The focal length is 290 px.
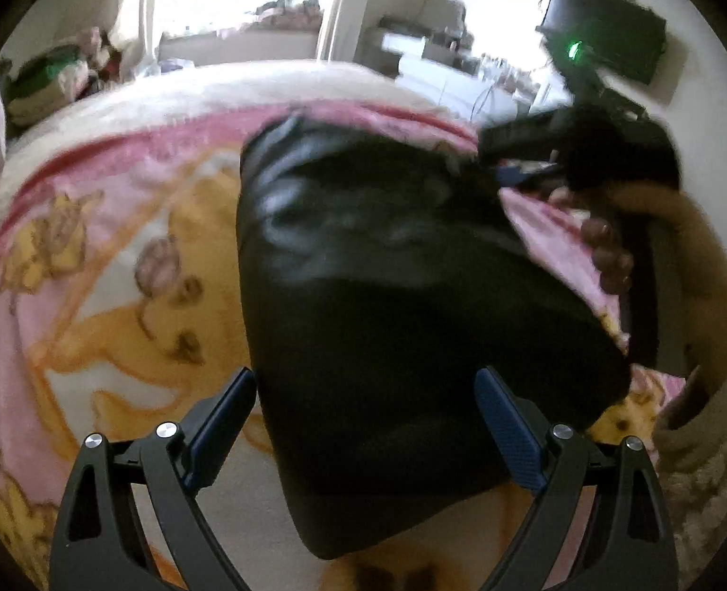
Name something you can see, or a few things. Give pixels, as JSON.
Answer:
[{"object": "pink cartoon-cat blanket", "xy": [103, 286]}]

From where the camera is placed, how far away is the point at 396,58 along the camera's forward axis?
6.223ft

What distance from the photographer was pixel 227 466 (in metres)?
0.13

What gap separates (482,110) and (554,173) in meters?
1.51

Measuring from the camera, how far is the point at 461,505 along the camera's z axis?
0.451 feet

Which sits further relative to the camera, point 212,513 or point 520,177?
point 520,177

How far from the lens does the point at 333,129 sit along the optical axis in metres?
0.21

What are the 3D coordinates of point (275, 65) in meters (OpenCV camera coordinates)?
(-0.399, -1.043, 0.974)

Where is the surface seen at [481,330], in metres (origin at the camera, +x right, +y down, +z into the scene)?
(0.052, 0.015, 0.121)

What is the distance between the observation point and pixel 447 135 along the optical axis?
0.48 meters

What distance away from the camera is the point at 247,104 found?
1.687ft

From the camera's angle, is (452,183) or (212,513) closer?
(212,513)

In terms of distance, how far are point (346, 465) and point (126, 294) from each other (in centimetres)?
22.1

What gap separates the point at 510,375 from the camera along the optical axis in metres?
0.11

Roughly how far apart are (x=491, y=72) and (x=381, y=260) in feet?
6.63

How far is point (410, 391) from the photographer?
10.6 cm

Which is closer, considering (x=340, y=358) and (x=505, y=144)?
(x=340, y=358)

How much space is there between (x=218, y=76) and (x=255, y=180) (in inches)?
40.80
